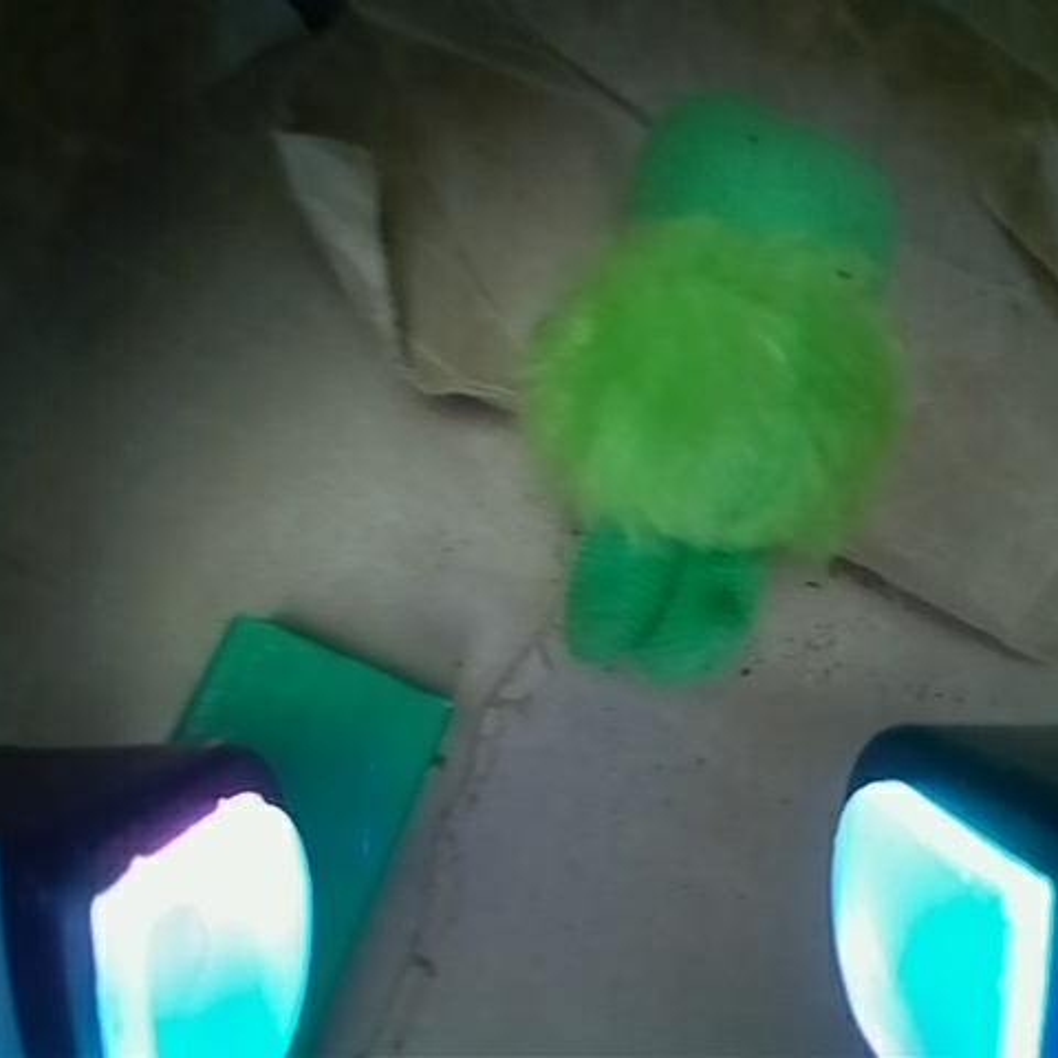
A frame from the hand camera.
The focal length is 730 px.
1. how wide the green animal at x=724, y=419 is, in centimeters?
About 4.3 centimeters across.
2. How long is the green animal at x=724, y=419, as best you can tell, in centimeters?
Maybe 7.3 centimeters.
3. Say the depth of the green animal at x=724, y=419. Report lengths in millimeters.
It's 77 millimeters away.
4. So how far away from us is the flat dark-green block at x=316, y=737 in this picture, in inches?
The depth is 3.4 inches.
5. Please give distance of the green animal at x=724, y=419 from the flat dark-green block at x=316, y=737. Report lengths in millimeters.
Best guess: 60 millimeters.
